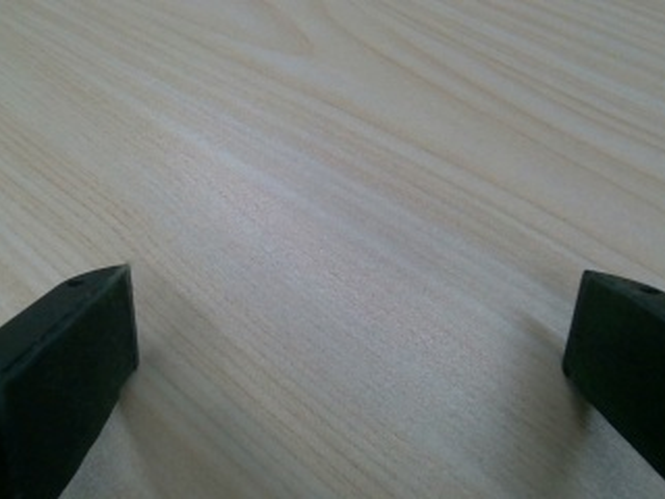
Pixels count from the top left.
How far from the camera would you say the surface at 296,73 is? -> 13.9 cm.
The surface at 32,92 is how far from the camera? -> 13.0 cm.
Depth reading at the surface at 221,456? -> 8.9 cm.
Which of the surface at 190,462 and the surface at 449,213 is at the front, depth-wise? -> The surface at 190,462.
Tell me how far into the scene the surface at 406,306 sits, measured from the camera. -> 10.6 cm.
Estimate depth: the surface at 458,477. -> 9.0 cm.
